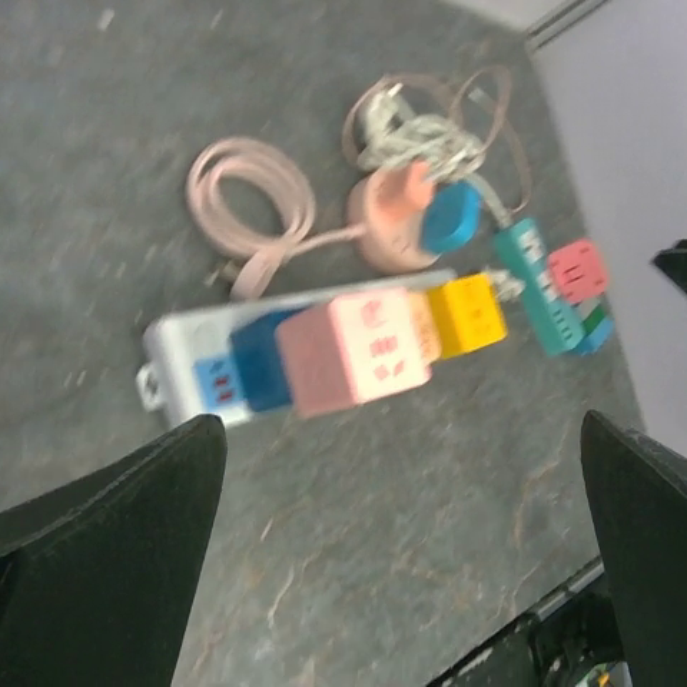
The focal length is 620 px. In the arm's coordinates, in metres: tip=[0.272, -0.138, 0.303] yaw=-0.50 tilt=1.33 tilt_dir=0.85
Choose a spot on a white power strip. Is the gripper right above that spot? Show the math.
White power strip: pixel (185, 337)
Spot straight below the gripper: (67, 516)
Gap right in the picture ≈ 0.043 m
Gap up in the picture ≈ 0.113 m
Picture right, in the arm's axes = (cos(yaw), sin(yaw)) = (cos(-0.50), sin(-0.50)) = (0.878, -0.479)
Picture up, in the arm's axes = (-sin(yaw), cos(yaw)) = (0.479, 0.878)
Move = gap right * picture right + gap up * picture up = 0.043 * (0.878, -0.479) + 0.113 * (0.479, 0.878) = (0.092, 0.079) m
Target = tip + move = (0.272, -0.138) + (0.092, 0.079) = (0.364, -0.059) m
Length of the move = sqrt(0.092^2 + 0.079^2) = 0.121 m
Lined up (within 0.02 m)? 0.121 >= 0.02, so no
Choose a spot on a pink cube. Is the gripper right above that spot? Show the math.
Pink cube: pixel (349, 339)
Spot straight below the gripper: (67, 516)
Gap right in the picture ≈ 0.090 m
Gap up in the picture ≈ 0.088 m
Picture right, in the arm's axes = (cos(yaw), sin(yaw)) = (cos(-0.50), sin(-0.50)) = (0.878, -0.479)
Picture up, in the arm's axes = (-sin(yaw), cos(yaw)) = (0.479, 0.878)
Move = gap right * picture right + gap up * picture up = 0.090 * (0.878, -0.479) + 0.088 * (0.479, 0.878) = (0.121, 0.034) m
Target = tip + move = (0.272, -0.138) + (0.121, 0.034) = (0.393, -0.104) m
Length of the move = sqrt(0.121^2 + 0.034^2) = 0.126 m
Lined up (within 0.02 m)? 0.126 >= 0.02, so no
